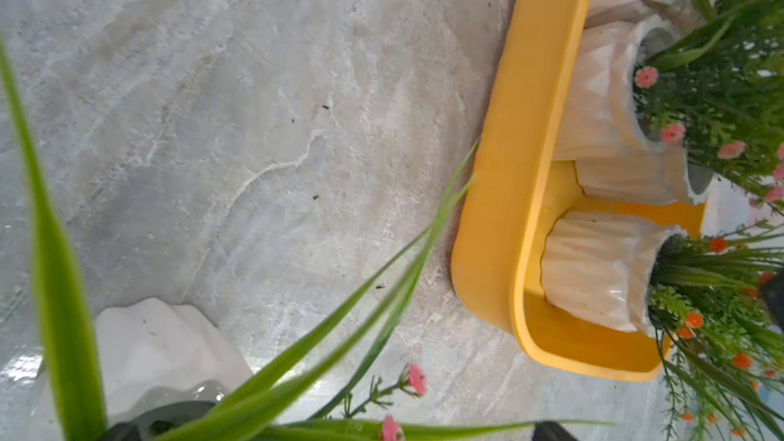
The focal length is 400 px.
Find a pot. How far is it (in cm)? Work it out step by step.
Pixel: (601, 251)
Endpoints: (591, 322), (622, 215)
Size in pixels = sqrt((622 - 591)^2 + (322 - 215)^2) = 111 px
Real size ≈ 8.6 cm
Distance = focal length * real size / size in pixels = 400 * 8.6 / 111 = 31.0 cm
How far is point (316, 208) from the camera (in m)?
0.24
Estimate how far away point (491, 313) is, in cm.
25.6
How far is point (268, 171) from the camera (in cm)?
22.4
